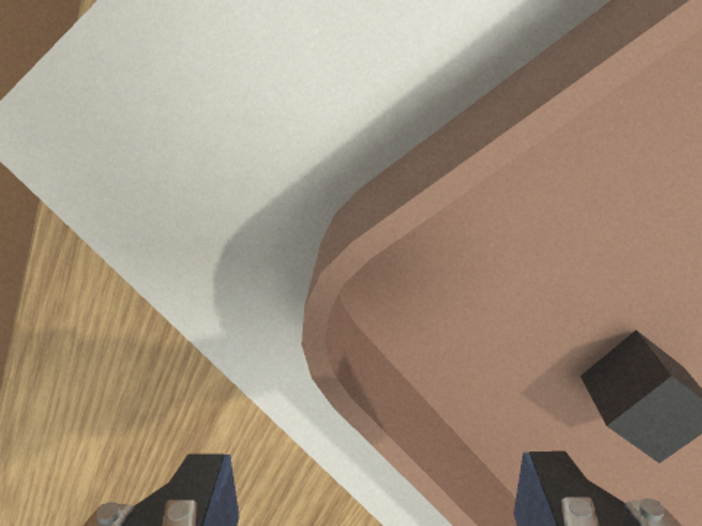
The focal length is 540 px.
**The bin at <597, 262> and point <547, 129>: which one is nearer to the camera?**
Point <547, 129> is closest.

**In the actual world, the bin at <597, 262> is how far from the cube at <650, 398> in inches?**
2.2 in

**Where along the depth axis is the cube at <650, 398>, counting from the camera in inches?**
Roughly 8.0 in.

**Would you say point <135, 275> lies more than 18 in from where the camera is?**
nope

**Quick one: depth of point <699, 224> in inches?**
About 8.1 in from the camera.

**Range to point <489, 53> in inches?**
Maybe 7.3 in.

**does the camera sit more than 13 in from point <458, 366>**
nope

**What is the depth value of point <414, 263> in inches?**
8.6 in, roughly.

